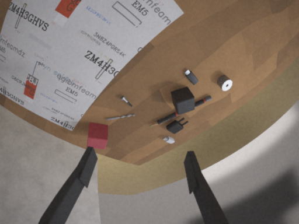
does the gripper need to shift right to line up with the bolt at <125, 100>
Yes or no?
No.
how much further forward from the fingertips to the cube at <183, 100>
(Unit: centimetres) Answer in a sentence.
In the pointing direction, the distance still to close between the jaws and the cube at <183, 100> is 9.6 cm.
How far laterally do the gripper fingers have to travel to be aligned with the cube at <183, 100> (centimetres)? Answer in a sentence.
The sideways correction needed to align the end effector with the cube at <183, 100> is 6.2 cm right.
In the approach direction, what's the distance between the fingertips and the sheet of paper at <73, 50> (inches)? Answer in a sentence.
To be level with the sheet of paper at <73, 50>, the gripper must still advance 2.8 in.
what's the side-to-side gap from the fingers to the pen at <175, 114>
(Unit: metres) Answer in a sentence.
Taken left-right from the claw, the pen at <175, 114> is located 0.060 m right.
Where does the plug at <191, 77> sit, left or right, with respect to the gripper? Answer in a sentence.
To center on the plug at <191, 77>, the arm must translate right.
